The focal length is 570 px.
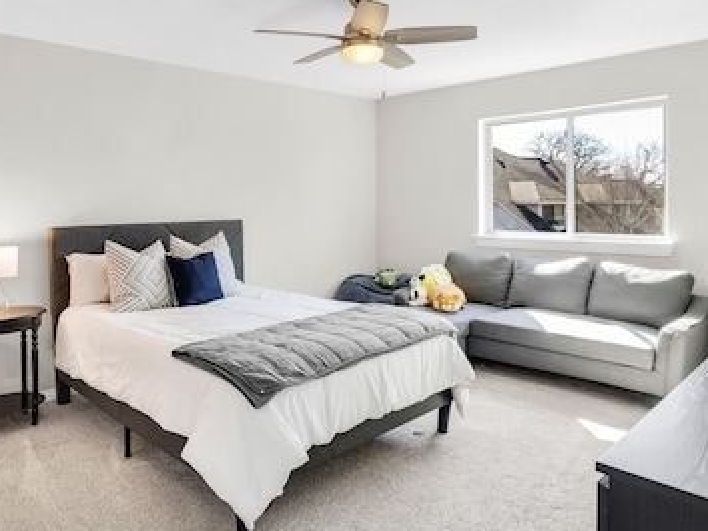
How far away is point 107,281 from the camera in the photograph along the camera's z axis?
376 cm

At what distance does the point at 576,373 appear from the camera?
428 cm

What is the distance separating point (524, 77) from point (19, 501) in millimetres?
4850

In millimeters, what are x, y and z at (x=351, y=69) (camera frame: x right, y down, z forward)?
(-30, -1677, 4759)

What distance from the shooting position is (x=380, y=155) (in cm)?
629

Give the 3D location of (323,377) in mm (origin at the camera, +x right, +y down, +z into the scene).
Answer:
(-147, 488, 2609)

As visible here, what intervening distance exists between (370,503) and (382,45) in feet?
7.34

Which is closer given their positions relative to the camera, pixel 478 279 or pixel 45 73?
pixel 45 73

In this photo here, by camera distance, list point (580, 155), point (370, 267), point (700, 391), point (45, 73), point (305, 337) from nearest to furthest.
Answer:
point (700, 391), point (305, 337), point (45, 73), point (580, 155), point (370, 267)

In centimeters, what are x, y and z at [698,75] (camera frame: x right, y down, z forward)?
(247, -140, 434)

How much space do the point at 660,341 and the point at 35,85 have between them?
14.5 feet

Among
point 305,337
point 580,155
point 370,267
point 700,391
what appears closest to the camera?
point 700,391

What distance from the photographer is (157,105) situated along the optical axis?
4290 millimetres

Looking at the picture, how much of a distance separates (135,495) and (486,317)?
9.76 ft

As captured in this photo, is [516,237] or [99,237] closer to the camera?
[99,237]

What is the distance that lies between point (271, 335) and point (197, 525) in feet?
2.88

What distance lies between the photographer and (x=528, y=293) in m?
5.02

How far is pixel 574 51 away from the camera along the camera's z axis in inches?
174

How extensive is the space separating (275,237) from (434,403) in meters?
2.56

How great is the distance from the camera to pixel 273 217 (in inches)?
209

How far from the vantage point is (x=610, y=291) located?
4.62 m

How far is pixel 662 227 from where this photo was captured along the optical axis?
4.76 meters

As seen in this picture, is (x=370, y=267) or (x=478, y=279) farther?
(x=370, y=267)
